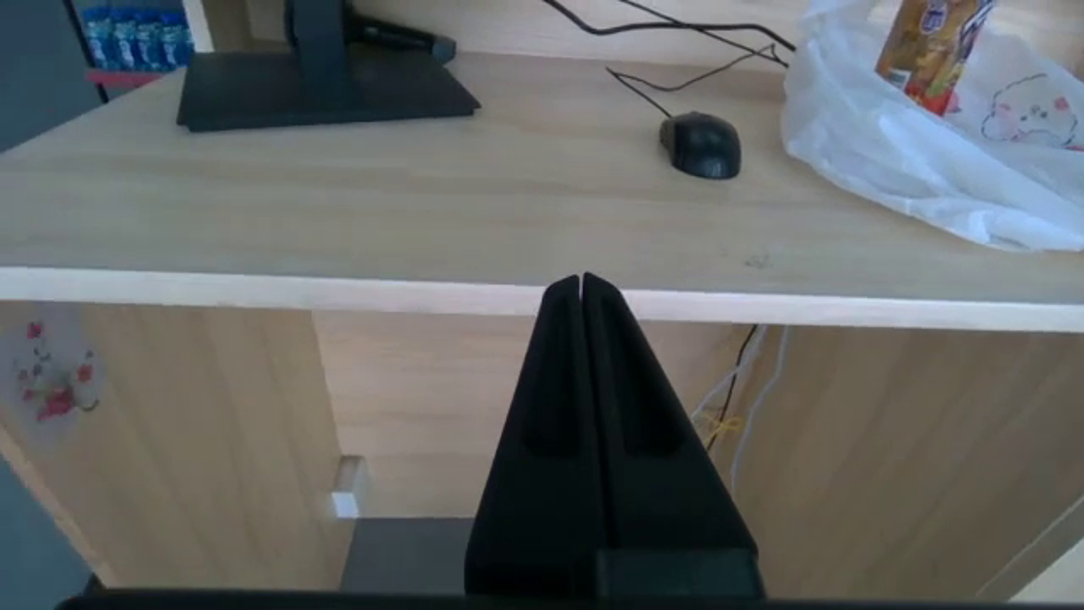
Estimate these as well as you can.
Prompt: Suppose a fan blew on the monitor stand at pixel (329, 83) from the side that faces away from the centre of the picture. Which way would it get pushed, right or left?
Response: Right

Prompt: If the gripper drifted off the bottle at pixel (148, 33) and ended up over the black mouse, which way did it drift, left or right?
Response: Right

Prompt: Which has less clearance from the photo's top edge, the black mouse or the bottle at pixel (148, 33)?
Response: The bottle

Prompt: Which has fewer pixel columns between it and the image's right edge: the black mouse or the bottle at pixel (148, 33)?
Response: The black mouse

